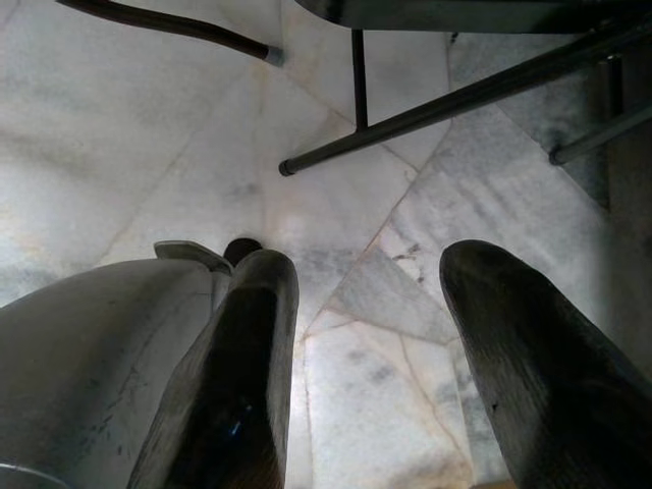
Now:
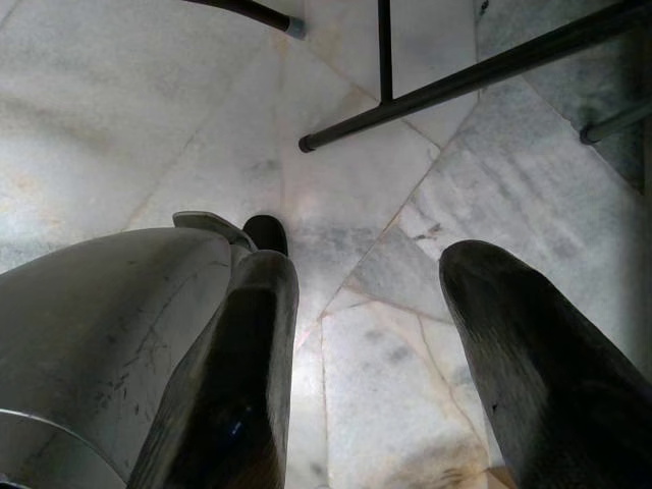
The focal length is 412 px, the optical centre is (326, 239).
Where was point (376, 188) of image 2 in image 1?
[355, 210]
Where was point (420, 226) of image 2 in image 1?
[399, 246]
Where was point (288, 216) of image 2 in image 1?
[269, 239]
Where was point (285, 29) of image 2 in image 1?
[264, 57]
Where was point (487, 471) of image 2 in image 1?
[472, 488]
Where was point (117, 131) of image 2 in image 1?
[97, 157]
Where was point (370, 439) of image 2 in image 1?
[355, 460]
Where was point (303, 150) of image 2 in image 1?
[283, 174]
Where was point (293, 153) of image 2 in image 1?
[274, 177]
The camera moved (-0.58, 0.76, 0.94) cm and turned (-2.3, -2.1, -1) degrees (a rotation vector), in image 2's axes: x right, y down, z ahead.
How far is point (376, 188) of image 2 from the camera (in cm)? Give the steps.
In image 1: (355, 210)
Lens distortion: small
Without the rotation = (355, 210) rotated by (2.3, 2.1, 1) degrees = (371, 194)
Shift in y = 194 − 188 = 6 px, too small to triangulate
Estimated depth ≈ 63.7 cm
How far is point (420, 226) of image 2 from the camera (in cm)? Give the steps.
In image 1: (399, 246)
Lens distortion: small
Without the rotation = (399, 246) rotated by (2.3, 2.1, 1) degrees = (415, 231)
Shift in x = 415 − 420 = -5 px, too small to triangulate
Estimated depth ≈ 64.6 cm
